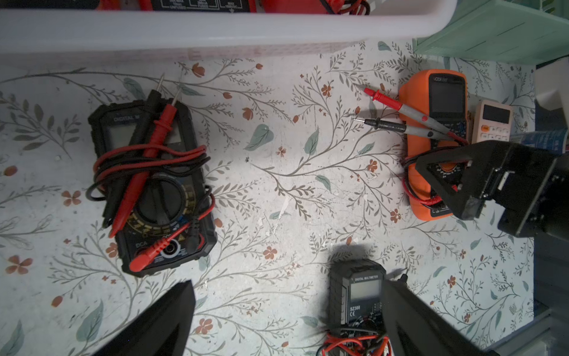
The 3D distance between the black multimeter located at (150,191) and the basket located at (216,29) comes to 11.3cm.
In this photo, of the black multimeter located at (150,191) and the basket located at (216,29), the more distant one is the black multimeter.
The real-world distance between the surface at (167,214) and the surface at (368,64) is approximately 27.0cm.
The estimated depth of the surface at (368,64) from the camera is 25.3cm.
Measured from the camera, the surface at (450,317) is 32.1cm away.
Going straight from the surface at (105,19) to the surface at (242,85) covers 12.8cm.
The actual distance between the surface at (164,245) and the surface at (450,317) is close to 42.8cm.
